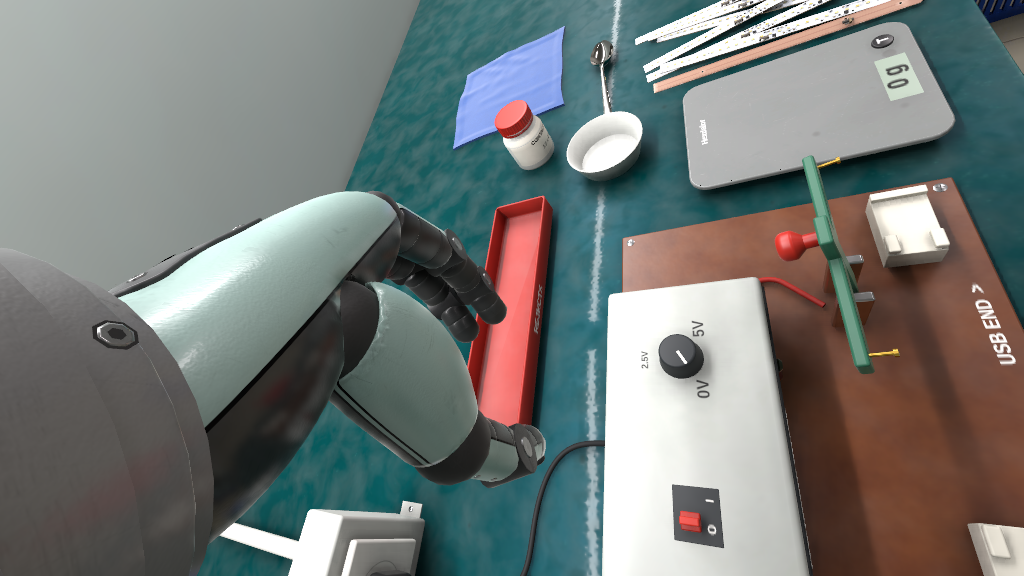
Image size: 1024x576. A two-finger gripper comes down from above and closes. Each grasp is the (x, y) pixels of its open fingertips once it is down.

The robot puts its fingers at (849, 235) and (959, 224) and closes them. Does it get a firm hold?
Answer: Yes

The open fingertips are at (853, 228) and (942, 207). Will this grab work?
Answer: Yes

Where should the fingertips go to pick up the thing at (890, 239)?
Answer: [[857, 237], [950, 224]]

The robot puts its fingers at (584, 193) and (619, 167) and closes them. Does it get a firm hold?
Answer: No

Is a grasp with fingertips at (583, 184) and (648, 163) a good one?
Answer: Yes

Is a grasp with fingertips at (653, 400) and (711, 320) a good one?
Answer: Yes

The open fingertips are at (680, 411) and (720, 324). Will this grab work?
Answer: No

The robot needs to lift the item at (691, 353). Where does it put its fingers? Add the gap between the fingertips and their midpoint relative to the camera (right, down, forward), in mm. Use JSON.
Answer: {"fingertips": [[650, 372], [714, 343]], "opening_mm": 51, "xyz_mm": [129, 53, 310]}

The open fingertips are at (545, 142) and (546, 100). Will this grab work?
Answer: No

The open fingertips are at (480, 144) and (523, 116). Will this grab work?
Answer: No

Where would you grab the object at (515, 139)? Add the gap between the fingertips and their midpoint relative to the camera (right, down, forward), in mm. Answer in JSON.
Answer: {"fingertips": [[499, 147], [544, 114]], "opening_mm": 79, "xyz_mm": [14, -232, 607]}

